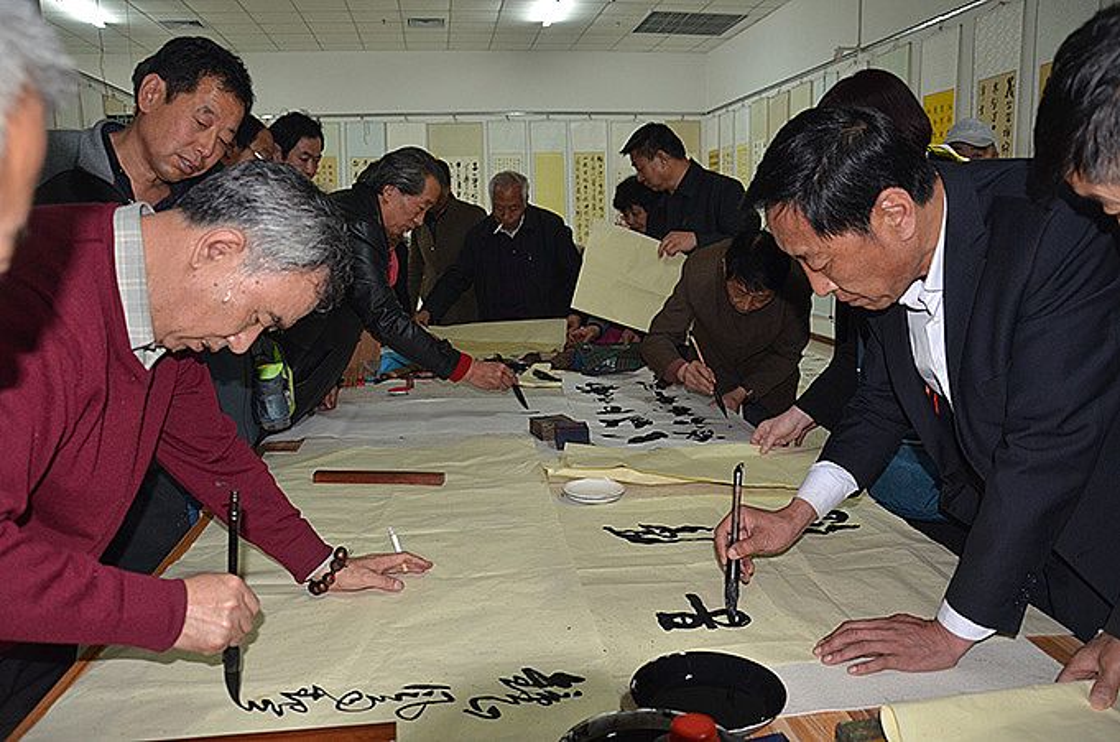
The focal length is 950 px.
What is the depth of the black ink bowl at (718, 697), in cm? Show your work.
Edge pixels: (636, 670), (784, 708)
True span ≈ 15.6 cm
Span in pixels = sqrt((784 - 636)^2 + (708 - 670)^2) = 153 px
Distance = focal length * true span / span in pixels = 950 * 15.6 / 153 = 96.9 cm
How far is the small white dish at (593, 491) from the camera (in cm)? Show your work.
Edge pixels: (561, 490), (624, 490)
True span ≈ 12.3 cm
Span in pixels = 624 - 561 = 63 px
Distance = focal length * true span / span in pixels = 950 * 12.3 / 63 = 185.5 cm
